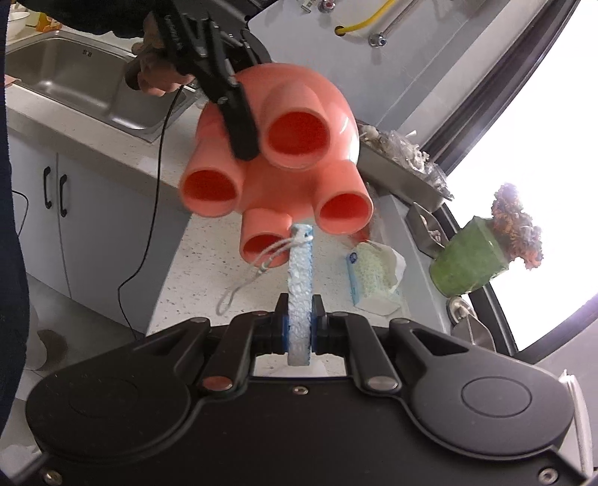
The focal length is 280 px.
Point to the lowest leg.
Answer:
[262, 239]

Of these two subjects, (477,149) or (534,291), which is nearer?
(534,291)

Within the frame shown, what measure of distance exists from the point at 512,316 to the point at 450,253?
258 mm

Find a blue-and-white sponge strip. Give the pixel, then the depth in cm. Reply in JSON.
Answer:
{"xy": [300, 269], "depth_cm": 11.5}

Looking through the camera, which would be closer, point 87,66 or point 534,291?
point 534,291

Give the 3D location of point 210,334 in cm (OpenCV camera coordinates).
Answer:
(-2.8, 3.2, 8.2)

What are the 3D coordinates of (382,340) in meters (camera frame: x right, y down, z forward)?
(0.027, 0.036, 0.086)

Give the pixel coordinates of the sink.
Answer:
[75,82]

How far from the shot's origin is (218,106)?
0.158 meters

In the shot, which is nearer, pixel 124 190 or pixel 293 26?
pixel 124 190

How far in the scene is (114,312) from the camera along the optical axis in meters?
0.774

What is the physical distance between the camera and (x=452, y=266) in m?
0.471

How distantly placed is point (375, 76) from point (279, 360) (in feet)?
2.896

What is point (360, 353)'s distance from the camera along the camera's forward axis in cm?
6.9

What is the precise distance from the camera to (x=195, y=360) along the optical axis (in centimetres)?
6.8

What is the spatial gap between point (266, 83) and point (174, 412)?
0.183 m

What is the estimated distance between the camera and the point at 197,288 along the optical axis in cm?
34.2

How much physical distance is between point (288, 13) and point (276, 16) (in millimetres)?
40

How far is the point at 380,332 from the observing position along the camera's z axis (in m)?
0.089

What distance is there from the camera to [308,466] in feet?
0.111
